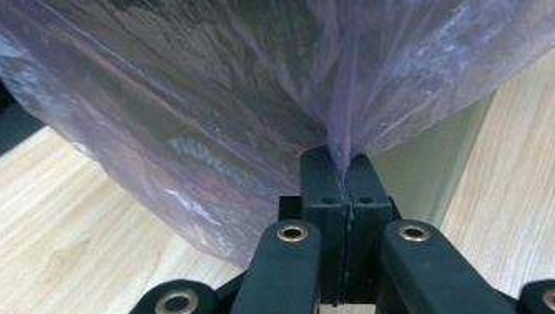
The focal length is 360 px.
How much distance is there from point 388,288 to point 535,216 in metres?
0.20

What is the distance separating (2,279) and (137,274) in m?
0.11

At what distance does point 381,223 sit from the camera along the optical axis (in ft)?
0.27

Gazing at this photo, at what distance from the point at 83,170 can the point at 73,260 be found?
0.327 ft

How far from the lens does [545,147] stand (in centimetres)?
25.2

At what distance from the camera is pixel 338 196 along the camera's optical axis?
86 millimetres

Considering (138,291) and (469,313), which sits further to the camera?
(138,291)

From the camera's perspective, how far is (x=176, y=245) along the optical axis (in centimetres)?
25.8

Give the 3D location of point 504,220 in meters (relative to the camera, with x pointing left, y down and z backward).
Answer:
(-0.145, 0.040, -0.219)

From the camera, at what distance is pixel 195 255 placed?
0.25 m

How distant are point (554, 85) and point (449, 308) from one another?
33.3cm

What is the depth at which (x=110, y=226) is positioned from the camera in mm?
284

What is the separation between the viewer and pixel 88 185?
0.32 m

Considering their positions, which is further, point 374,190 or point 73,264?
point 73,264

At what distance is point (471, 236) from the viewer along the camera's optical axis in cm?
21.6

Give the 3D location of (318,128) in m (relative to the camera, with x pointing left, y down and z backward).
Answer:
(-0.013, -0.009, -0.114)

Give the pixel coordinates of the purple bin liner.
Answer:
[225,90]

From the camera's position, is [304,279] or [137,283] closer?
[304,279]
